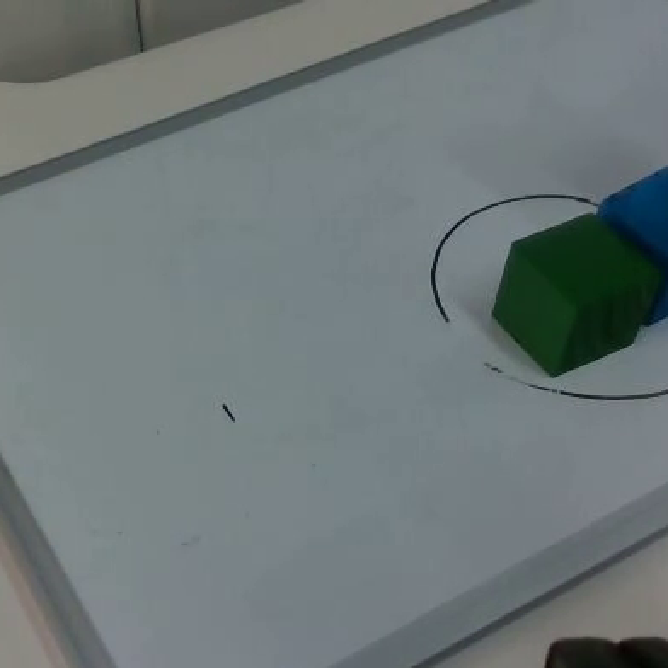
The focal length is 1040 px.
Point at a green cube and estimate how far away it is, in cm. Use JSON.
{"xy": [578, 285], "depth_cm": 47.9}
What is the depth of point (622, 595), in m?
0.436
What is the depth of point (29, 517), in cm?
47.4
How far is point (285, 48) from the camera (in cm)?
73.1
